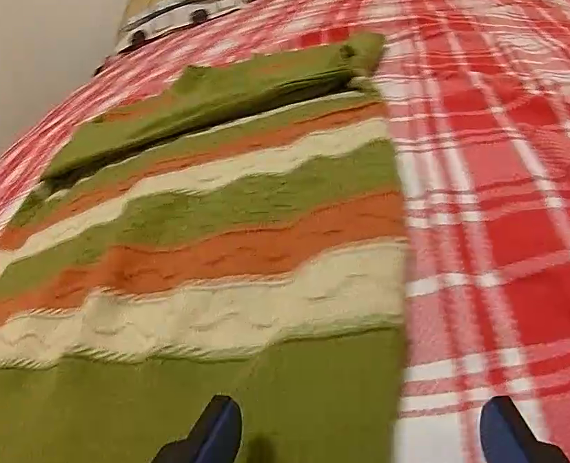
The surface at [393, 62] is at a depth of 41.6 centimetres.
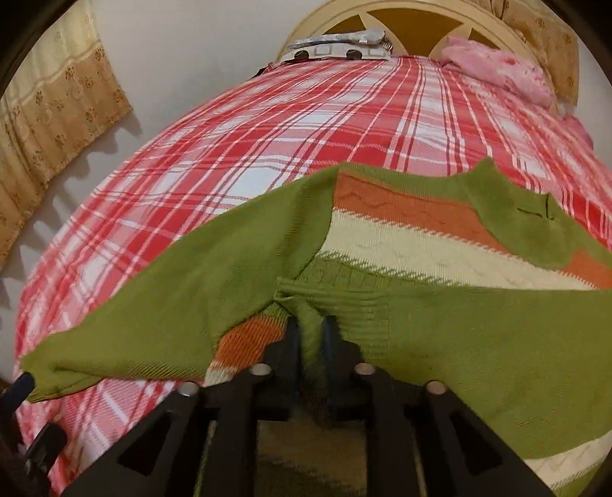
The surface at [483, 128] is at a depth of 25.0 centimetres.
